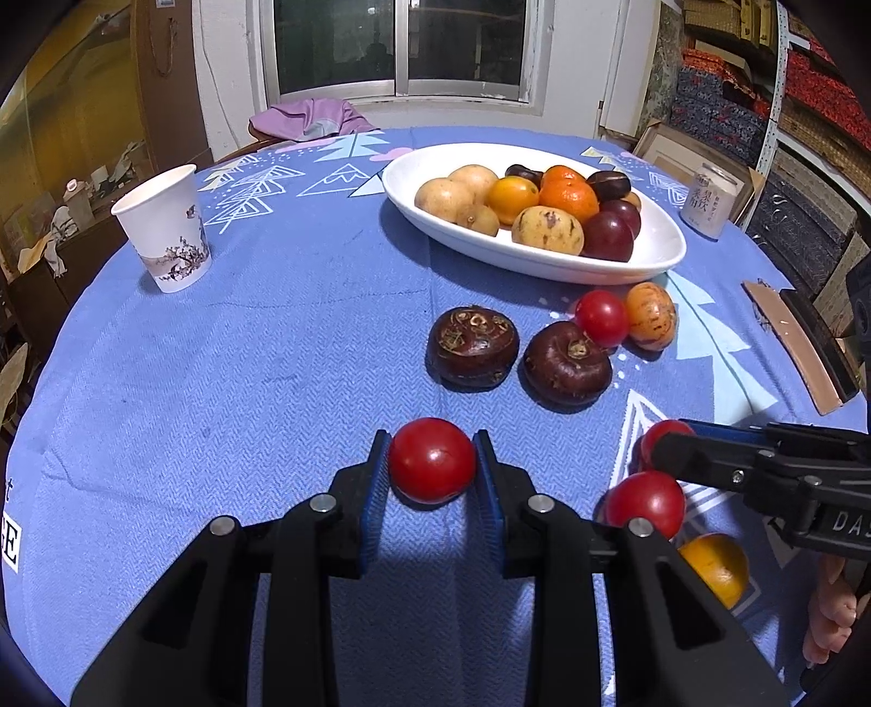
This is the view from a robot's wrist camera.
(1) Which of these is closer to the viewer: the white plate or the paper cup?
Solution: the paper cup
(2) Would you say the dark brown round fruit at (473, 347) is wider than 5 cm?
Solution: no
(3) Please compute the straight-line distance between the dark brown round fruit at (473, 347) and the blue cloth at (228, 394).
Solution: 12.0 cm
